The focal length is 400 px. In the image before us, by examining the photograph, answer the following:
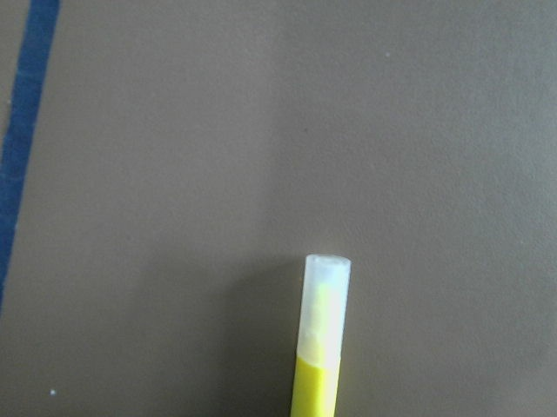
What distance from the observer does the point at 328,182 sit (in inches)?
5.62

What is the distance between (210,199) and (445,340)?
101 mm

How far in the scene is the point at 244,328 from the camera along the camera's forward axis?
5.82 inches

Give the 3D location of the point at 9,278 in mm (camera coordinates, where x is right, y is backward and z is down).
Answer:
(-97, -144, 26)

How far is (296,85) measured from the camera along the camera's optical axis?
0.455 ft

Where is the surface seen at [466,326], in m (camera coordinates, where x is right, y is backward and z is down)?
(0.069, -0.150, 0.044)

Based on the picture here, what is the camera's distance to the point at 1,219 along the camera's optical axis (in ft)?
0.463

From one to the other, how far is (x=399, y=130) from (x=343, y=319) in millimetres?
69

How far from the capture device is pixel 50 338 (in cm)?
14.6

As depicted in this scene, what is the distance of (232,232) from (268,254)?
1.5 centimetres

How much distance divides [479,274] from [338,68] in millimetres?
91

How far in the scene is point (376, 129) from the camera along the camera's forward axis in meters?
0.141

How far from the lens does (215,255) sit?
0.475 feet

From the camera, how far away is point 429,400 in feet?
0.500

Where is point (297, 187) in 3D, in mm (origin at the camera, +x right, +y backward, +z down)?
(6, -143, -7)

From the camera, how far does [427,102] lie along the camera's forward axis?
141 millimetres

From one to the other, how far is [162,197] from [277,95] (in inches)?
2.11

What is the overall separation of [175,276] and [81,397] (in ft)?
0.192
